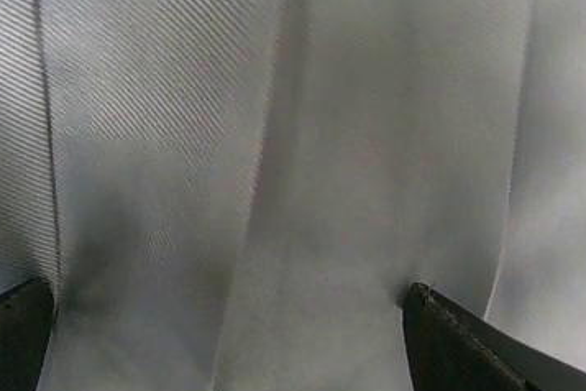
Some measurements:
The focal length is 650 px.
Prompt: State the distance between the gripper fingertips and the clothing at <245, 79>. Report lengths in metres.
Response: 0.052

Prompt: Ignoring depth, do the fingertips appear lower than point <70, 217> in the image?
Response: yes

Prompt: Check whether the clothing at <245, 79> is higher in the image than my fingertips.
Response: yes

